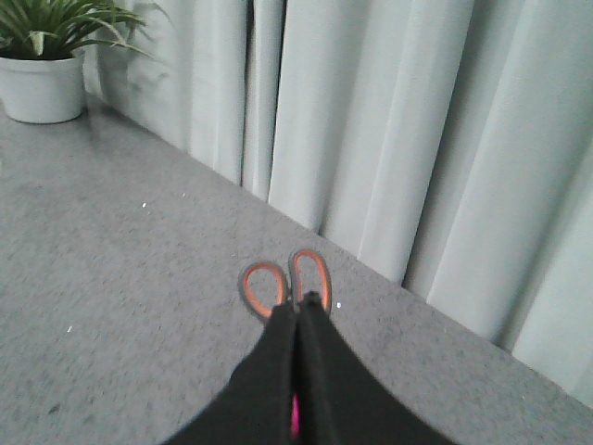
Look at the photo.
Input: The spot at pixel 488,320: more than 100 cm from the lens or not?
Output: No
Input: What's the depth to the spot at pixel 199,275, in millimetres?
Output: 578 mm
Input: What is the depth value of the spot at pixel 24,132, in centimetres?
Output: 86.3 cm
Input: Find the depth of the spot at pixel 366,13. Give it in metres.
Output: 0.569 m
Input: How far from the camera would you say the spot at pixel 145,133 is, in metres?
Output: 0.941 m
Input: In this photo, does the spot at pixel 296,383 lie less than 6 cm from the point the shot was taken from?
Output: No
